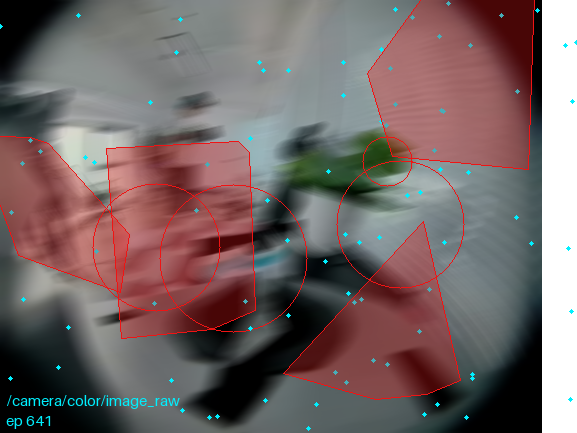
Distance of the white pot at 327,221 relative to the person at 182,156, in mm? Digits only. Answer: 1590
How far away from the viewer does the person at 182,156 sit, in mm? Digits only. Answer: 1199
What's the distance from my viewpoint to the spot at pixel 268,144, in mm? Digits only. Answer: 2394
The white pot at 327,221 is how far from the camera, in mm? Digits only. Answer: 167
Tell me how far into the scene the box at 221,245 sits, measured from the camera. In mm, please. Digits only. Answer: 216
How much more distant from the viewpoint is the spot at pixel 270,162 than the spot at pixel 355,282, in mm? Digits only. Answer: 1892
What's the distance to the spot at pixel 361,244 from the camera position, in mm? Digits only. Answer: 400
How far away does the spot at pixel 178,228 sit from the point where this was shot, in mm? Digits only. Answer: 322
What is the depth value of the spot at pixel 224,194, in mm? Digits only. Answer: 3514
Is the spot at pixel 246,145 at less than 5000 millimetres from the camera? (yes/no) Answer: Yes
